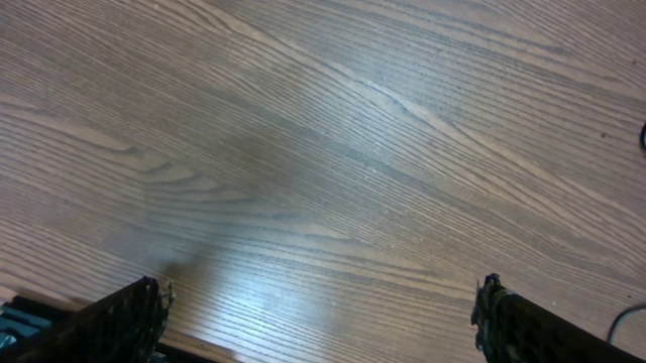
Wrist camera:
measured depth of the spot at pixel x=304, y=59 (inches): 13.1
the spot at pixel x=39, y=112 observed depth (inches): 12.8
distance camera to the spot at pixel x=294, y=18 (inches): 12.8
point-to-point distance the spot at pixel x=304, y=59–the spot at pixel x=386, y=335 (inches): 13.1
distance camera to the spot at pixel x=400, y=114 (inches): 13.8
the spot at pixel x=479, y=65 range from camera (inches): 13.6
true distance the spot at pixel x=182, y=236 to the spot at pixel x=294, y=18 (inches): 10.1
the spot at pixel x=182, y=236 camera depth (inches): 14.1
